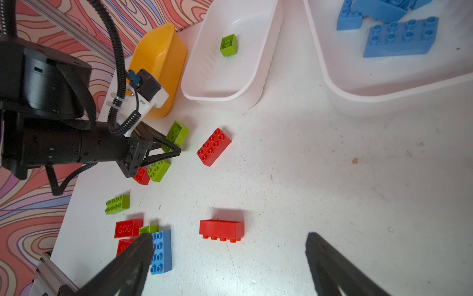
Question: Before the grasp: does the red lego seen at <212, 148> fit within a 5 centimetres grip aperture? (yes/no)
Answer: yes

Question: Estimate the lime green lego seen at <229, 45>'s real width, not how big it looks in the image.
Answer: 4.0 centimetres

Question: How far does the studs-up blue brick seen at <406, 38> lie from the point of view of this shot?
Answer: 20.1 centimetres

Question: Range to the lime green lego seen at <229, 45>?
Answer: 35.7 centimetres

Question: Work out how long the red lego seen at <212, 148> is.
Answer: 6.3 centimetres

